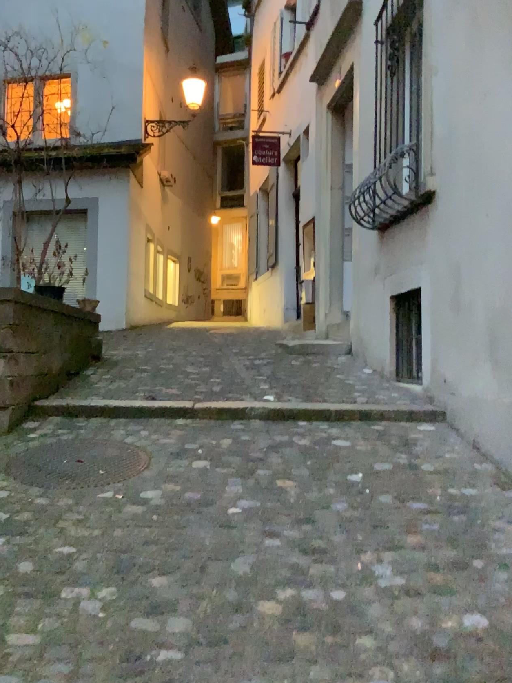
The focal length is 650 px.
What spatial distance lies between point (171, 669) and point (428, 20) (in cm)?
443

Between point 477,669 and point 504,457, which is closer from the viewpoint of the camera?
point 477,669

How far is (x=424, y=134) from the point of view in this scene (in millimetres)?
4725

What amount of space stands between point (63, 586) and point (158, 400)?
7.65 feet

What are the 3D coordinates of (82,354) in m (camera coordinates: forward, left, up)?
(4.97, 1.33, -0.10)

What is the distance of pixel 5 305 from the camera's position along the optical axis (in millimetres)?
4017

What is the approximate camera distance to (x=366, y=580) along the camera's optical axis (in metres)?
2.44

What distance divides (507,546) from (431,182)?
281cm

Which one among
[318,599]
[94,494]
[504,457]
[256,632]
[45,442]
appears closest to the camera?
[256,632]

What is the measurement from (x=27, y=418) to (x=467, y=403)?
272cm

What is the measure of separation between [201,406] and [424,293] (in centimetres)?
191

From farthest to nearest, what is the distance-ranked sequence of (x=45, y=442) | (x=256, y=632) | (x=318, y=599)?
1. (x=45, y=442)
2. (x=318, y=599)
3. (x=256, y=632)

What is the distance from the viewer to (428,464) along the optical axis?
12.0 ft

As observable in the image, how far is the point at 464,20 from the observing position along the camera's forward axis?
3955 mm

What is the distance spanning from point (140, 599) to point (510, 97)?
2.93 metres

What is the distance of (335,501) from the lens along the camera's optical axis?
312cm

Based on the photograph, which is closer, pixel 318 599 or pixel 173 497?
pixel 318 599

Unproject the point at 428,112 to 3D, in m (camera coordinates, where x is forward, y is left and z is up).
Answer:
(4.69, -1.25, 1.67)

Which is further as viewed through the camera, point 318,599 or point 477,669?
point 318,599

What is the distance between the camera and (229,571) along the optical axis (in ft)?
8.04

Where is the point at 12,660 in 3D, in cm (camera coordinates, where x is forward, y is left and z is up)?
(188, 70, -91)

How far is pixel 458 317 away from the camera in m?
4.16

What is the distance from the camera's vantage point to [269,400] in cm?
470
